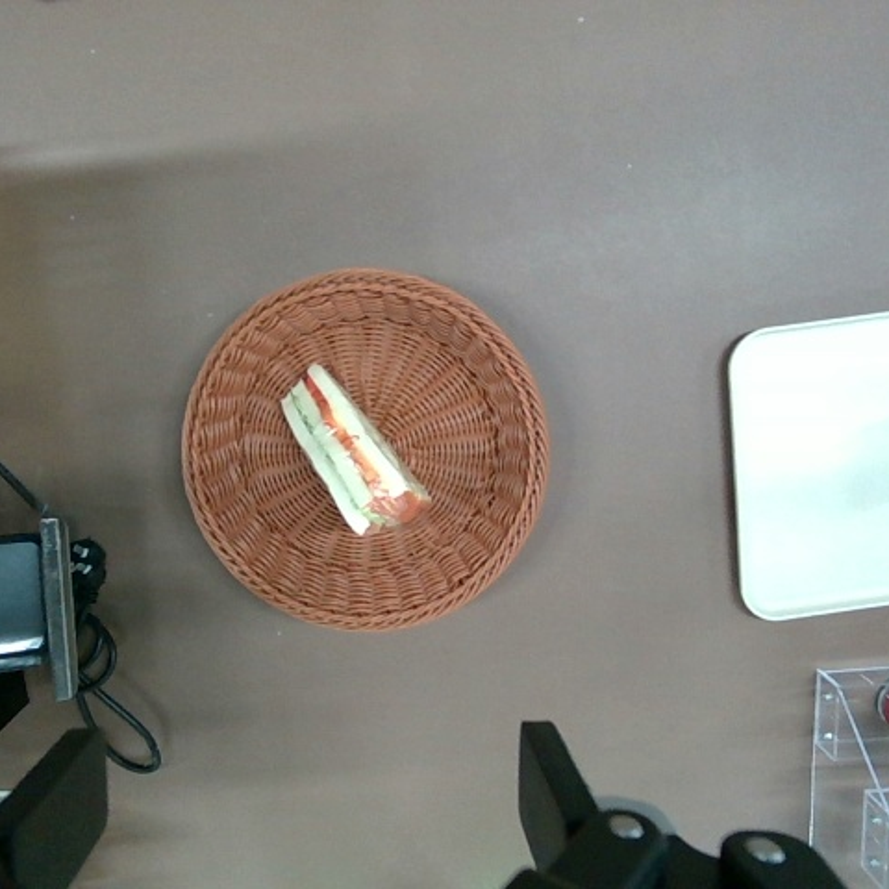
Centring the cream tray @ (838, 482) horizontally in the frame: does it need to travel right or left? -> left
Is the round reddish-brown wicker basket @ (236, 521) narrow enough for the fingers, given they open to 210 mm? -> no
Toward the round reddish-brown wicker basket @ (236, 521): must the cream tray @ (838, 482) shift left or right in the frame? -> left
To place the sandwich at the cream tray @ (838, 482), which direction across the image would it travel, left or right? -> right
